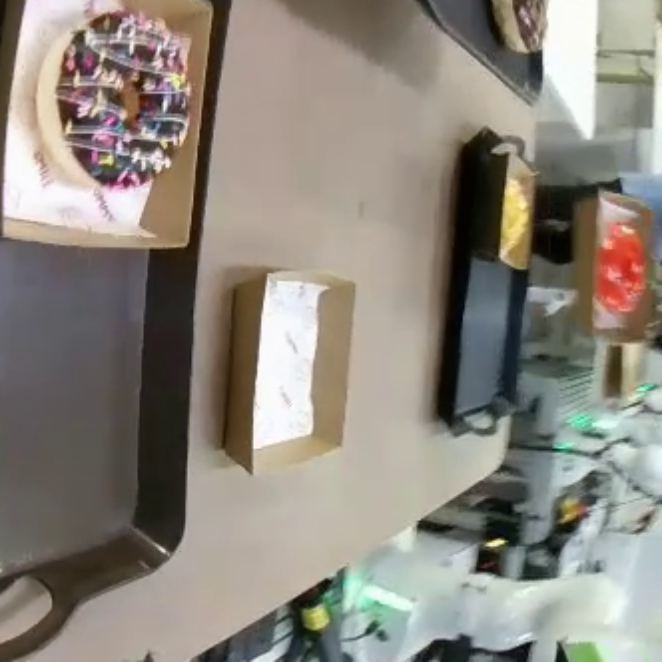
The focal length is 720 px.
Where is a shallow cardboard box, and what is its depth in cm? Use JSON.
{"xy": [250, 296], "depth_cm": 47.9}
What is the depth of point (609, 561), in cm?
300.1
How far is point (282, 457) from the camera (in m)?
0.559
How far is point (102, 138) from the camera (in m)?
0.301
